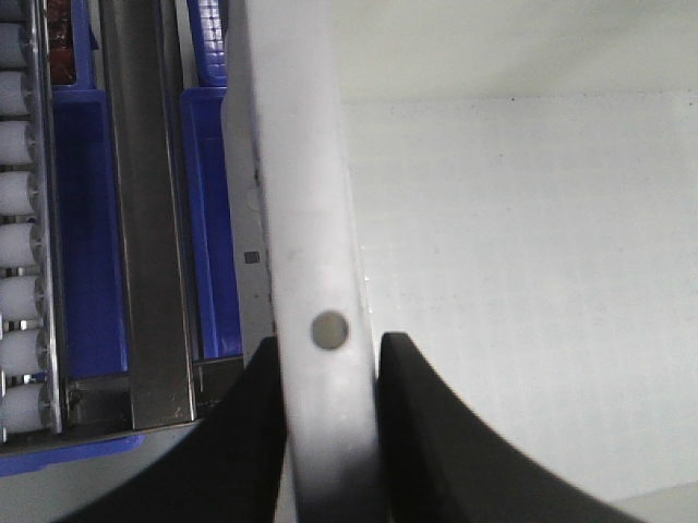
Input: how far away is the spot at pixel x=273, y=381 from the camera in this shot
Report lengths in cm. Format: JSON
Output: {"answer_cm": 9.5}
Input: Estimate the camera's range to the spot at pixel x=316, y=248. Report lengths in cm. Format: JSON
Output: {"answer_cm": 9.7}
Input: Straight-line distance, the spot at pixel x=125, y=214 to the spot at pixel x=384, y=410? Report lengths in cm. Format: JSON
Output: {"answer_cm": 27.9}
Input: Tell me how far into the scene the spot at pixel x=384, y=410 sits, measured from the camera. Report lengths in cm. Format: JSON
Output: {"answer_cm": 11.2}
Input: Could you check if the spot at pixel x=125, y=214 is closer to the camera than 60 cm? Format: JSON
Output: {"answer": true}
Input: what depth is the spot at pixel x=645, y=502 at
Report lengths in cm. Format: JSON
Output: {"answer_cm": 31.3}
